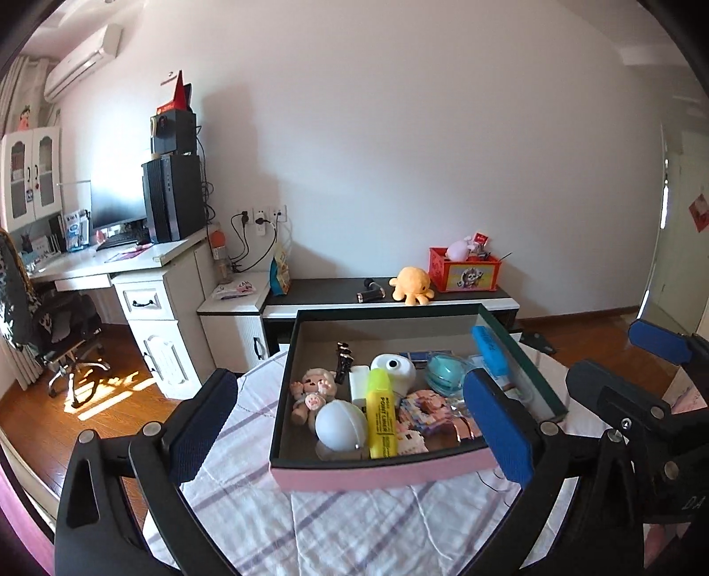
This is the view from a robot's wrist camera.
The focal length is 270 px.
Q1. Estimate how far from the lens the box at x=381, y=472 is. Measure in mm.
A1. 183 millimetres

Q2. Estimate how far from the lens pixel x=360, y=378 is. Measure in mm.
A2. 279 millimetres

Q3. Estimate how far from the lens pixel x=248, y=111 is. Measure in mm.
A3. 1071 millimetres

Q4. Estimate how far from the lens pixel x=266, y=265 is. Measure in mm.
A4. 1371 millimetres

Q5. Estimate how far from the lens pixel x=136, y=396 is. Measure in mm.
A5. 1068 millimetres

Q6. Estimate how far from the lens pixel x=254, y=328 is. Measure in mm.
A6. 1101 millimetres

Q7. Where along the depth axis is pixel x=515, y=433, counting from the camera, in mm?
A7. 64 millimetres

